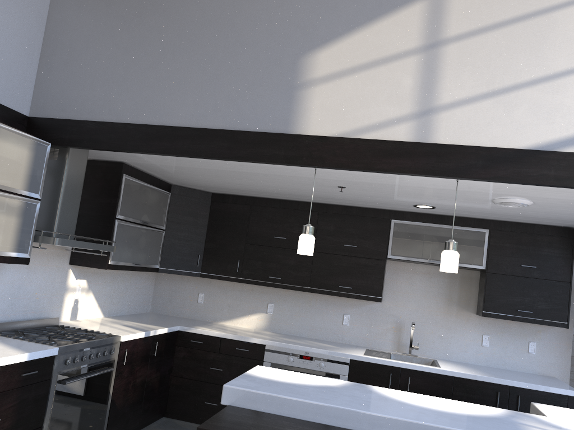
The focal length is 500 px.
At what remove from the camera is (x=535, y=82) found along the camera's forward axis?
284cm

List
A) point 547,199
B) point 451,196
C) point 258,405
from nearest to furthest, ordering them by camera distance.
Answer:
point 258,405, point 547,199, point 451,196

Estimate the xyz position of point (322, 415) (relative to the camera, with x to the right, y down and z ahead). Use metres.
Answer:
(0.16, 0.89, 2.30)

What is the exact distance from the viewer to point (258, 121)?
317cm

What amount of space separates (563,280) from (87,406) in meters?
4.10

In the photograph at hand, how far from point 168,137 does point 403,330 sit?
10.3ft

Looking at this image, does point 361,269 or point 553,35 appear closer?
point 553,35

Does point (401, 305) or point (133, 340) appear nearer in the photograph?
point (133, 340)

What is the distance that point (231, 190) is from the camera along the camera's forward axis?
5029mm

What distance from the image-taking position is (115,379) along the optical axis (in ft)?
12.6

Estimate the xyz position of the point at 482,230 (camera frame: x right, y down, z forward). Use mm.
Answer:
(1840, 78, 4682)

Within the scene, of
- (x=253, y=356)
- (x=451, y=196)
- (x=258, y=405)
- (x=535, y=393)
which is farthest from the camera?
(x=253, y=356)

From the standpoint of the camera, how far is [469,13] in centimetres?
297

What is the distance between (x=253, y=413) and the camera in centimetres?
231

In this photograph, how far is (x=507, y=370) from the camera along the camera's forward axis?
472 centimetres

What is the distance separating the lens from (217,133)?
319cm

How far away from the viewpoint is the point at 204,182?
187 inches

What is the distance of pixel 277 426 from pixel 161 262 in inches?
124

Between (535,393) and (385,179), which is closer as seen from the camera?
(385,179)

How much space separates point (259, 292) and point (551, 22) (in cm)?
368

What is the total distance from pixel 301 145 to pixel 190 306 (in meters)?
3.11

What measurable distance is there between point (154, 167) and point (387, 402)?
9.18 feet

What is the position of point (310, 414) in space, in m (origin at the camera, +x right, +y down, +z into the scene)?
(0.11, 0.89, 2.31)
